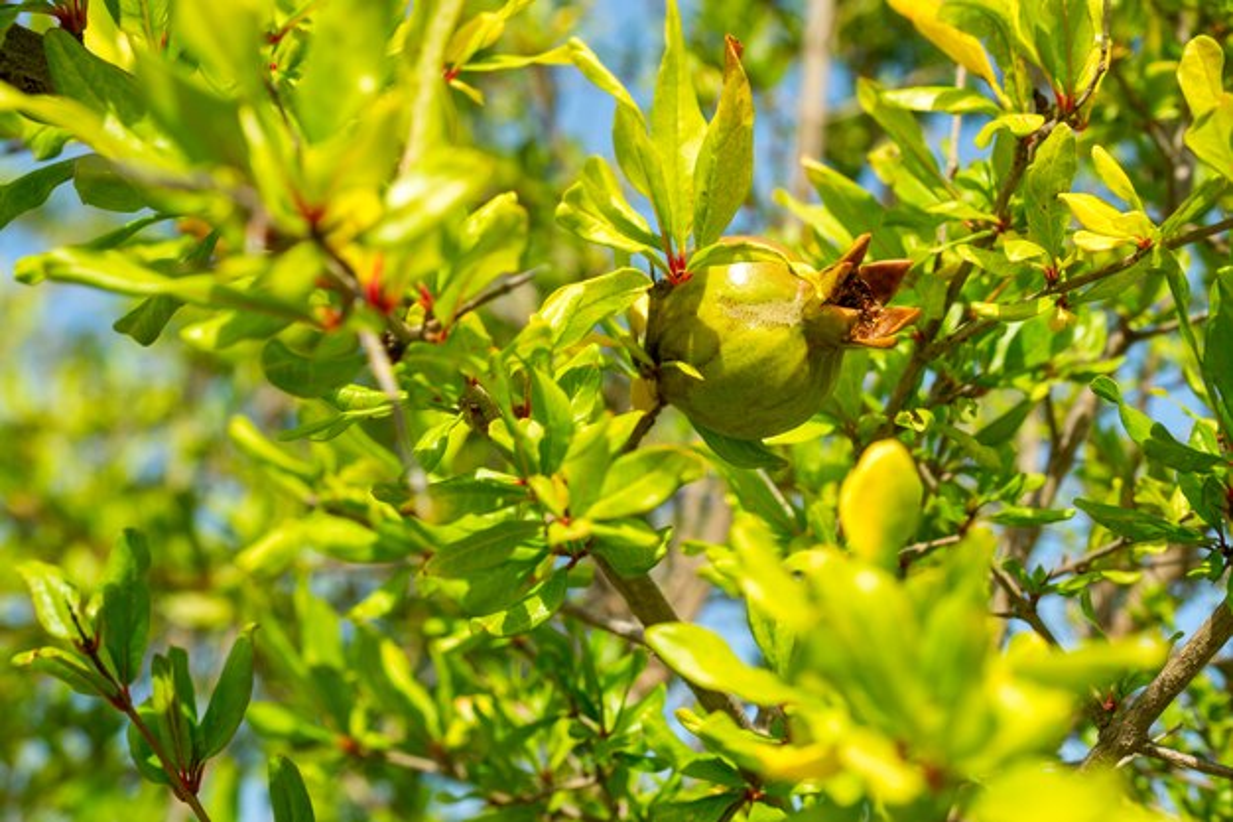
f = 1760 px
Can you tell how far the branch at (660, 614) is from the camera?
Approx. 55.0 cm

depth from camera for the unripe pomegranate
Approx. 50.2 cm

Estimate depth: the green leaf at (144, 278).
Approx. 38.3 cm

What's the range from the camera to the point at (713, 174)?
Approx. 49.5 cm

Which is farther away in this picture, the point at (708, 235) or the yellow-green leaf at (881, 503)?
The point at (708, 235)

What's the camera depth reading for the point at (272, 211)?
Approx. 36.7 cm

